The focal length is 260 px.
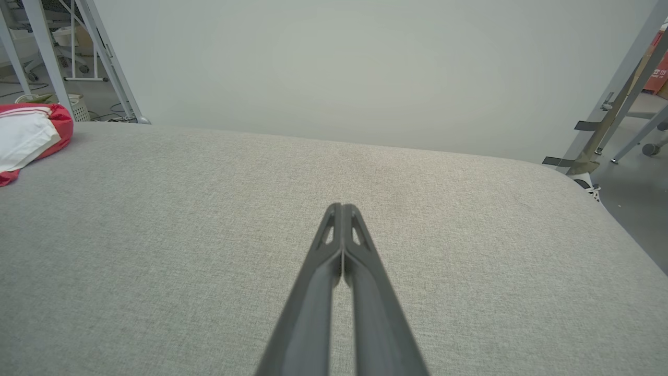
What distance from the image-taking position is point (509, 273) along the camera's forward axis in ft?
0.81

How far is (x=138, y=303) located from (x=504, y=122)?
0.69 meters

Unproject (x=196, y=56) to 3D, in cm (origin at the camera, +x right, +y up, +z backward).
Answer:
(-34.3, 32.7, -62.2)

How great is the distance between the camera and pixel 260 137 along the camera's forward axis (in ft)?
1.51

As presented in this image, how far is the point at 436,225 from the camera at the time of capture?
0.956ft

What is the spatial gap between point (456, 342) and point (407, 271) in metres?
0.07

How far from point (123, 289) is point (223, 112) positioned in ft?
1.92

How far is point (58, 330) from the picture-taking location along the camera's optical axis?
191mm

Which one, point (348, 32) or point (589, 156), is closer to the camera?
point (348, 32)

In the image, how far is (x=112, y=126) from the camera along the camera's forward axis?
484 millimetres

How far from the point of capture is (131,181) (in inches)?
12.96

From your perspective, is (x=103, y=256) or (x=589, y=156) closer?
(x=103, y=256)

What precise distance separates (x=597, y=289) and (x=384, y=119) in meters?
0.48

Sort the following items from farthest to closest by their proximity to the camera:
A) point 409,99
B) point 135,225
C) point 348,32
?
1. point 409,99
2. point 348,32
3. point 135,225

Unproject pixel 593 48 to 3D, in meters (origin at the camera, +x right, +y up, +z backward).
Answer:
(0.469, 0.254, -0.436)

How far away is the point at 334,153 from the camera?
16.47 inches

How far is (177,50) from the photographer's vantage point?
0.62m

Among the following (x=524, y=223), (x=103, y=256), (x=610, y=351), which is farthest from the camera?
(x=524, y=223)

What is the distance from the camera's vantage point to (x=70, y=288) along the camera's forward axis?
0.711 ft

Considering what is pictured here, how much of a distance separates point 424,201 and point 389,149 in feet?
0.52

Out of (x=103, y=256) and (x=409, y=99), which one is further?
(x=409, y=99)

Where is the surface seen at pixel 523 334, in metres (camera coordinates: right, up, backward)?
(0.155, -0.120, -0.202)

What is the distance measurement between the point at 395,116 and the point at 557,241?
1.338ft
